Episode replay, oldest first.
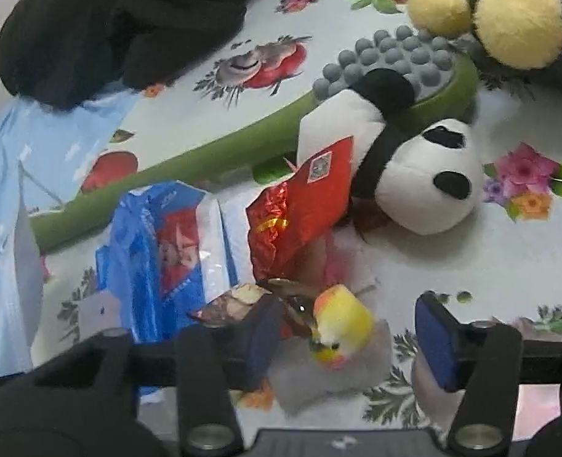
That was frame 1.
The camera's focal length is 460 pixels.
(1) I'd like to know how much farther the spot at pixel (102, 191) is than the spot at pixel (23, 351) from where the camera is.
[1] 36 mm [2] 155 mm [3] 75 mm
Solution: 2
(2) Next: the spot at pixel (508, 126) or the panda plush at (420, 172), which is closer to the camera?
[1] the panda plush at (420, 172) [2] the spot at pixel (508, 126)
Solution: 1
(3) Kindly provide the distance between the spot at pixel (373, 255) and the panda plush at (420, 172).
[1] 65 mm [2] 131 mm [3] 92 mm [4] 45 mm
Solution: 1
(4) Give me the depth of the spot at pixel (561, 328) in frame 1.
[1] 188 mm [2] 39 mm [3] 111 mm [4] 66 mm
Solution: 1
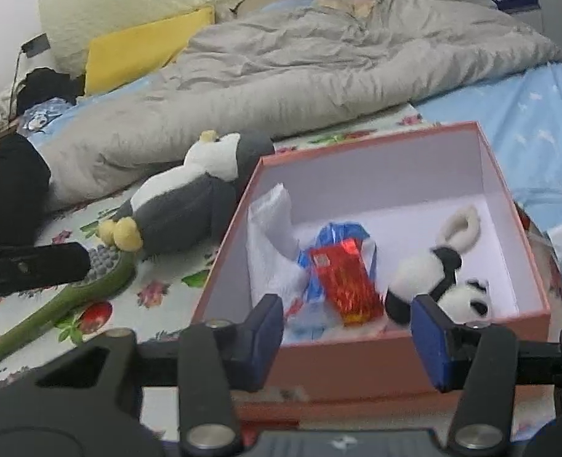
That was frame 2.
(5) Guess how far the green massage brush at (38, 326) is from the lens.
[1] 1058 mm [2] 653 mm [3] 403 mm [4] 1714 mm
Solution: 2
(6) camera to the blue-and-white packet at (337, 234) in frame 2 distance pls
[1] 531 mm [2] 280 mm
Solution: 1
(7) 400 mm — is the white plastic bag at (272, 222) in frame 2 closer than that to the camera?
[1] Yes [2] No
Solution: 2
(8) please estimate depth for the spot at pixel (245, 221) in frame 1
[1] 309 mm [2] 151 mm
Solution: 1
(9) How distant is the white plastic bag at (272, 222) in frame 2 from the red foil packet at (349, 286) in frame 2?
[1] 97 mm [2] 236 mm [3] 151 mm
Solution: 3
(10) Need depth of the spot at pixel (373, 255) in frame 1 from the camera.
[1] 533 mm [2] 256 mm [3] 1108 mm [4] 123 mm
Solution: 2
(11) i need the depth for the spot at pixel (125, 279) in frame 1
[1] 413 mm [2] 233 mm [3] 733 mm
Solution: 2
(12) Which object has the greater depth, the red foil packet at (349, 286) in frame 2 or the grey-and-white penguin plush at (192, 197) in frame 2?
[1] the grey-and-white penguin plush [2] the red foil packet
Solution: 1
